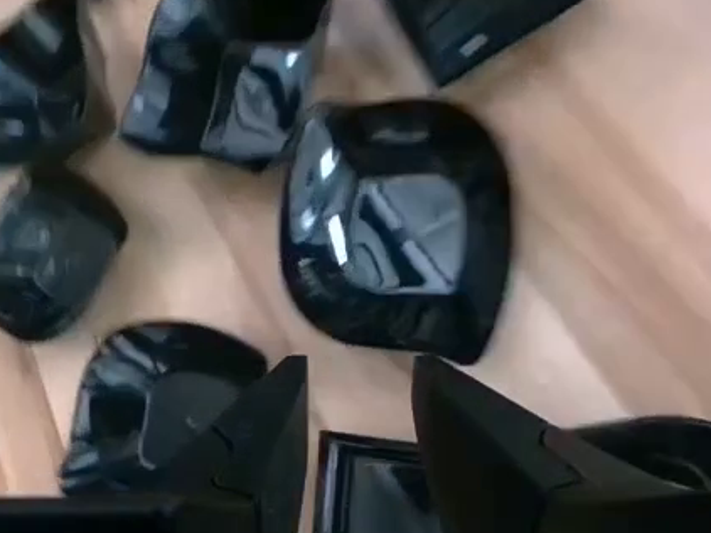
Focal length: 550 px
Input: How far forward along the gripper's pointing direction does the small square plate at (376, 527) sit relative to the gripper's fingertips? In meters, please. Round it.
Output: 0.05 meters
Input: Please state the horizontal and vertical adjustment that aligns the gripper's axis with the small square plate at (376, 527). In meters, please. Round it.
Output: right 0.01 meters, down 0.08 meters
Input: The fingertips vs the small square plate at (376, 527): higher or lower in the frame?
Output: higher
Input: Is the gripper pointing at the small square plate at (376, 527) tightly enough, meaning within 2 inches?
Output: nope
